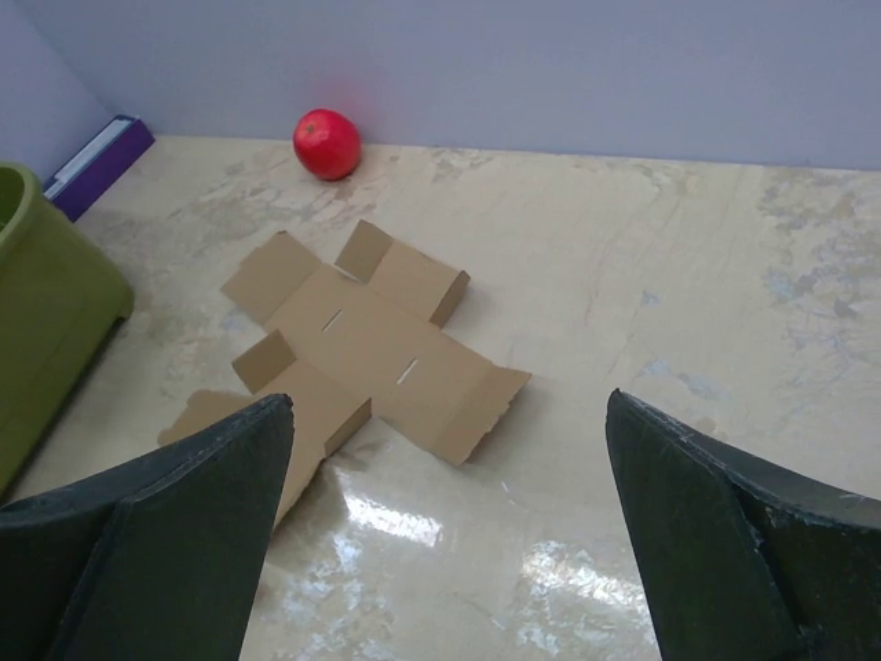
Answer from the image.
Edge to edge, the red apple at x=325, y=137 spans 8 centimeters.
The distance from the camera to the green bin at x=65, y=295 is 53 centimeters.
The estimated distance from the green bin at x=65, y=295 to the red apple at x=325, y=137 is 31 centimeters.
